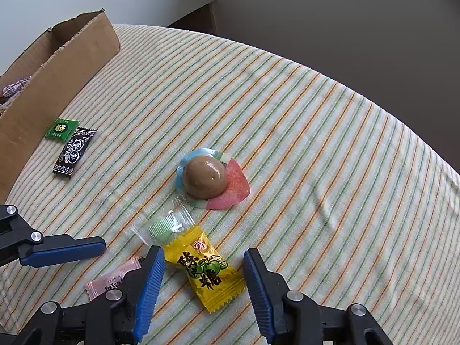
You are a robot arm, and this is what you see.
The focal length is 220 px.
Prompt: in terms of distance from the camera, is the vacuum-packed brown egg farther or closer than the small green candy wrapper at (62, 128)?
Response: closer

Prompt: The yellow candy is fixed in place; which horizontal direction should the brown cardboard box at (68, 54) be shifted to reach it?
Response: right

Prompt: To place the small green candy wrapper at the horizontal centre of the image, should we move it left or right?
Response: right

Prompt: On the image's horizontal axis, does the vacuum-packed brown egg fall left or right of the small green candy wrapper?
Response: right

